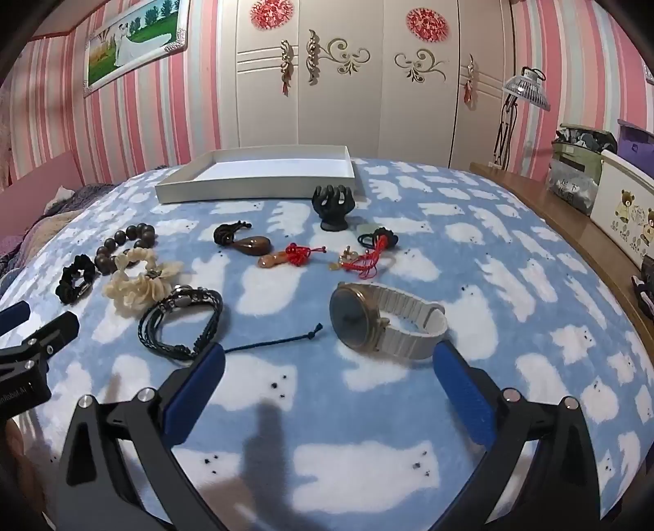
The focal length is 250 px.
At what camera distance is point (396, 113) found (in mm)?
1048

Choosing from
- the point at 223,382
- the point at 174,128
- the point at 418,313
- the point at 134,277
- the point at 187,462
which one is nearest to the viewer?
the point at 187,462

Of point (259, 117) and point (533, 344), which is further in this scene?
point (259, 117)

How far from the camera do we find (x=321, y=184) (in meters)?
0.341

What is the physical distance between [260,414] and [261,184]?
30.4 centimetres

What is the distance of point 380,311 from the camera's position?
0.187 meters

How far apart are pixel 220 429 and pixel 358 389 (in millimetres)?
84

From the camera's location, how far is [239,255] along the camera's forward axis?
0.788ft

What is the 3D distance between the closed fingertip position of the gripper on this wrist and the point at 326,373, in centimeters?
3.2

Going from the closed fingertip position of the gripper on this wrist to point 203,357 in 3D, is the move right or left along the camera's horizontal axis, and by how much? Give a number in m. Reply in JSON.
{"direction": "left", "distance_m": 0.052}

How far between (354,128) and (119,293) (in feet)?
4.029

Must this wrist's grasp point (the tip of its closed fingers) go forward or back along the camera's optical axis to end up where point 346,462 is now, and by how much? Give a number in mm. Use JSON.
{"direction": "back", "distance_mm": 29}

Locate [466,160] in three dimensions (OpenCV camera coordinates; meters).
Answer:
(0.769, -0.594, 1.147)

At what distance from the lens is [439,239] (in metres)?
0.277

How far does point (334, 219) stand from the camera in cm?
28.7

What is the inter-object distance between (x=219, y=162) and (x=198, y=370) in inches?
22.84

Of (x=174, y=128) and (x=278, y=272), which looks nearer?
(x=278, y=272)

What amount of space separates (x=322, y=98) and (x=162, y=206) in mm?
1008

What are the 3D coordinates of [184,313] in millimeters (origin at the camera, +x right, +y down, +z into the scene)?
(-114, 36, 175)

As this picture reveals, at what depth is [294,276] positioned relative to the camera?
0.216 meters

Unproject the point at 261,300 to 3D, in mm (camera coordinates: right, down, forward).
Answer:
(-52, 26, 192)

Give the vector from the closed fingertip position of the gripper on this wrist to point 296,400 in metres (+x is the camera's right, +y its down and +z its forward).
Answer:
(-0.019, 0.039, 0.000)

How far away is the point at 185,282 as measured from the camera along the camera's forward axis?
20.5 centimetres

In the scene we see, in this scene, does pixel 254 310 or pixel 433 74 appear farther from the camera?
pixel 433 74

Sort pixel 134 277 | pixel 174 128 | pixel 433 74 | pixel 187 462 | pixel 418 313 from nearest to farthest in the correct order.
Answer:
1. pixel 187 462
2. pixel 418 313
3. pixel 134 277
4. pixel 433 74
5. pixel 174 128

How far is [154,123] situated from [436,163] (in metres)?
2.171

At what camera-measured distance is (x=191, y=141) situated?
162.8 centimetres
